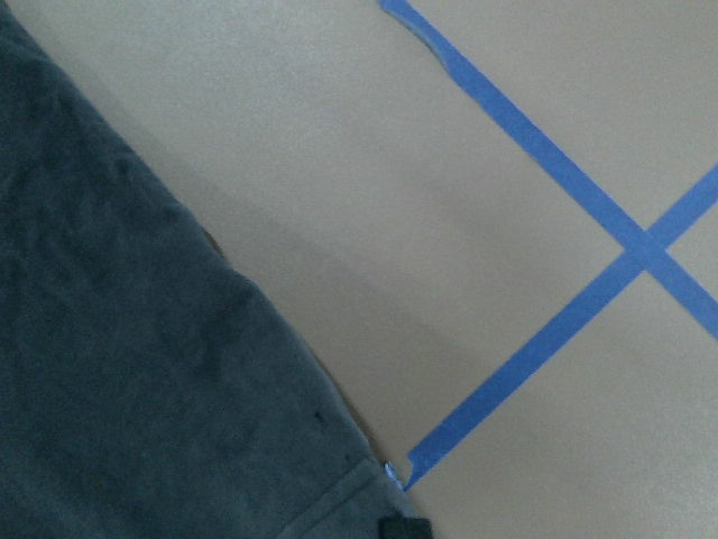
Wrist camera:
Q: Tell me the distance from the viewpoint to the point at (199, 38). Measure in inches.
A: 8.7in.
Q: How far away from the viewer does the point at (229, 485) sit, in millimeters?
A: 193mm.
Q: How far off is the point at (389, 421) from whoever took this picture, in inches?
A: 7.8in.
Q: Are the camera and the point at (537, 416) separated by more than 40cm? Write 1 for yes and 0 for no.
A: 0
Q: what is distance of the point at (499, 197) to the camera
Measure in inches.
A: 8.0in.
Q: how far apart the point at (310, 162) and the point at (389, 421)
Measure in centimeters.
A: 10.7cm.
